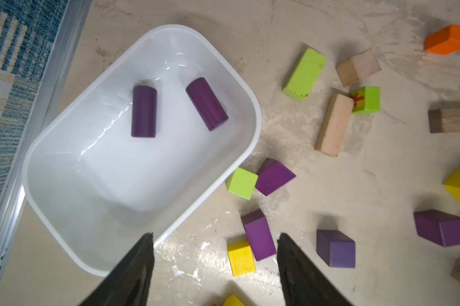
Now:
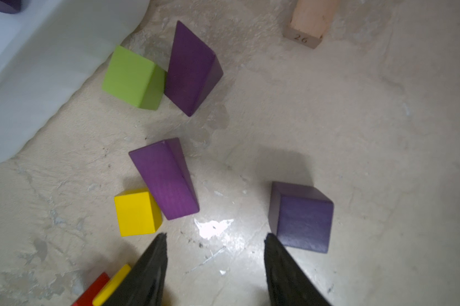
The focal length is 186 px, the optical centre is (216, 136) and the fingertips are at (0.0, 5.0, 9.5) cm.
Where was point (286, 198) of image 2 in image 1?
[332, 242]
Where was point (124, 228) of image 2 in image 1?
[235, 270]
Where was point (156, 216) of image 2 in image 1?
[253, 260]
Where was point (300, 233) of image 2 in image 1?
[341, 259]
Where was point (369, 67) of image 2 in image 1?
[358, 165]
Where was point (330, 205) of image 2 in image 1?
[353, 243]
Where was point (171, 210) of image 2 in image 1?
[261, 255]
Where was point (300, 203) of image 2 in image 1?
[339, 243]
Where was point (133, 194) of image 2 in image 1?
[240, 248]
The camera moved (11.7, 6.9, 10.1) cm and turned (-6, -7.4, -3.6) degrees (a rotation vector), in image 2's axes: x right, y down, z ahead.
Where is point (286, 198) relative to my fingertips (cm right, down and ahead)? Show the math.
In image 1: (332, 242)
Lens distortion: small
Corrected for the turn = (332, 242) rotated by (6, 7.4, 3.6) degrees = (354, 234)
Parallax in x = 354 - 286 = 68 px
Pixels from centre = 354 - 216 = 138 px
Depth = (focal length * move right - pixels from centre * move ahead) / parallax = (186 * 11.7 - 138 * 10.1) / 68 = (2176.2 - 1393.8) / 68 = 782.4 / 68 = 11.5 cm
Right of the camera ~ 4.4 cm
Down from the camera ~ 3.6 cm
From the fingertips = (right, down, depth) - fingertips = (4.4, 3.6, 11.5) - (0.0, 5.0, 9.5) = (4.4, -1.4, 2.0) cm
Between the fingers? no
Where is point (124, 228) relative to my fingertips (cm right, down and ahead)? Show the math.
In image 1: (235, 270)
Lens distortion: small
Corrected for the turn = (235, 270) rotated by (6, 7.4, 3.6) degrees = (250, 246)
Parallax in x = 250 - 124 = 126 px
Pixels from centre = 250 - 216 = 34 px
Depth = (focal length * move right - pixels from centre * move ahead) / parallax = (186 * 11.7 - 34 * 10.1) / 126 = (2176.2 - 343.4) / 126 = 1832.8 / 126 = 14.5 cm
Right of the camera ~ -7.2 cm
Down from the camera ~ 6.8 cm
From the fingertips = (right, down, depth) - fingertips = (-7.2, 6.8, 14.5) - (0.0, 5.0, 9.5) = (-7.2, 1.8, 5.0) cm
Between the fingers? no
